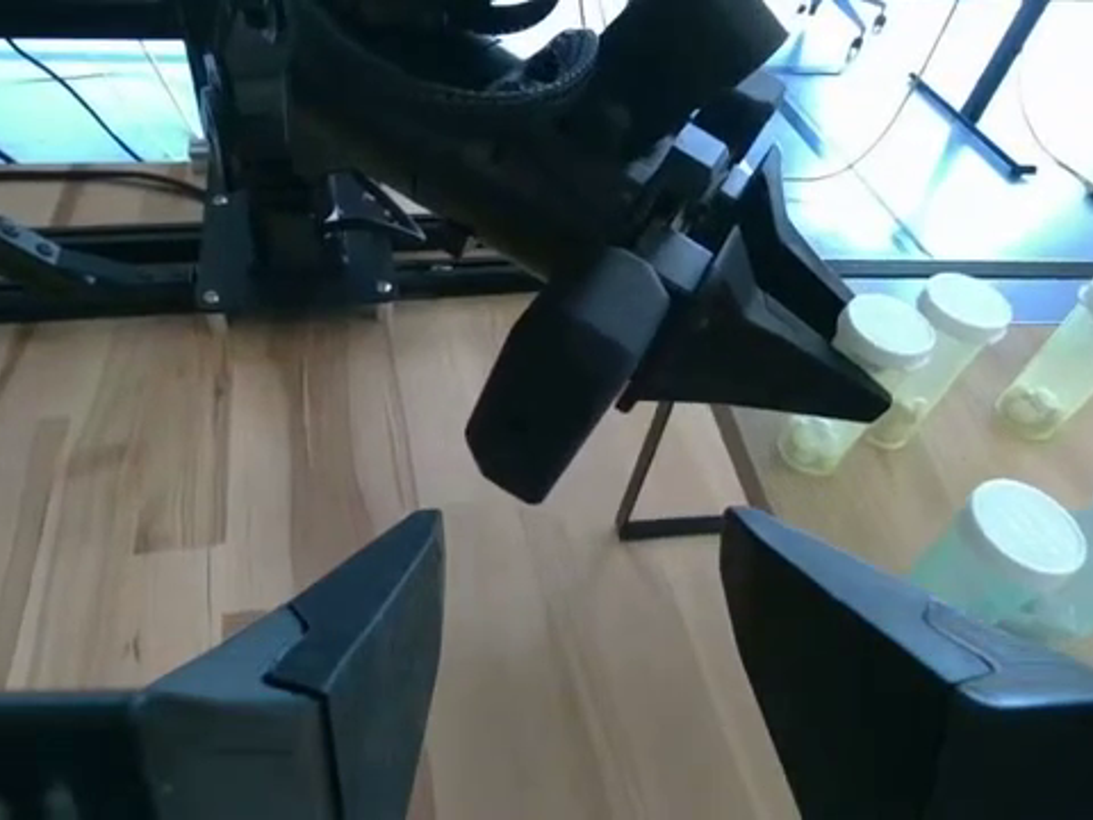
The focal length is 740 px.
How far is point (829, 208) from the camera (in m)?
2.249
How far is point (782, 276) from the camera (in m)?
0.233
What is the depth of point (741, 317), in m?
0.192
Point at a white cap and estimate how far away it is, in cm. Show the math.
Position in the image: (962, 306)
Opposite edges: (924, 292), (1006, 325)
Span in pixels = √((1006 − 924)² + (325 − 292)²) = 88 px
True span ≈ 2.8 cm
Depth = focal length × true span / span in pixels = 740 × 2.8 / 88 = 23.5 cm
